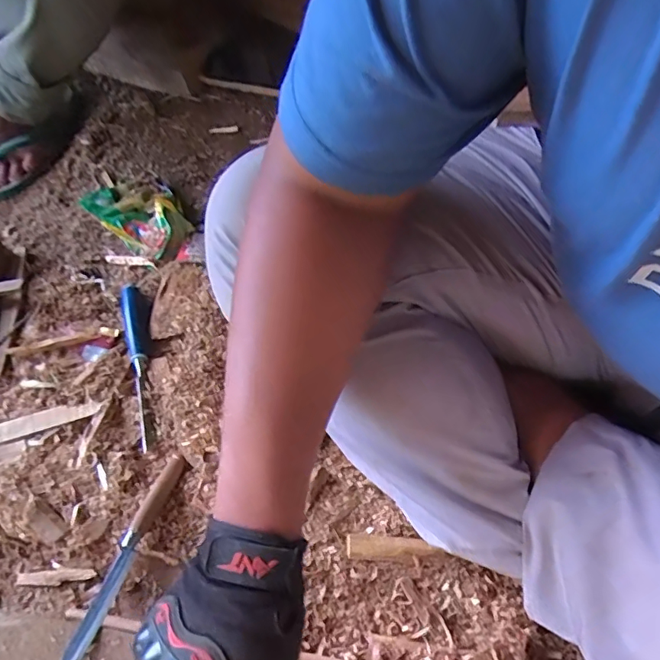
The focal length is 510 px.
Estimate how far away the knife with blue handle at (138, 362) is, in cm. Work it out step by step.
Edges: (132, 285), (149, 450)
Physical size: about 19.6 cm
Size in the image = sqrt((149 - 132)^2 + (450 - 285)^2) = 166 px
Distance from the camera = focal length * physical size / size in the image = 510 * 19.6 / 166 = 60.2 cm
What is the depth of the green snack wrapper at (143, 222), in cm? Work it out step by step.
Edges: (98, 188), (174, 256)
Physical size: about 14.4 cm
Size in the image = sqrt((174 - 98)^2 + (256 - 188)^2) = 102 px
Distance from the camera = focal length * physical size / size in the image = 510 * 14.4 / 102 = 72.0 cm
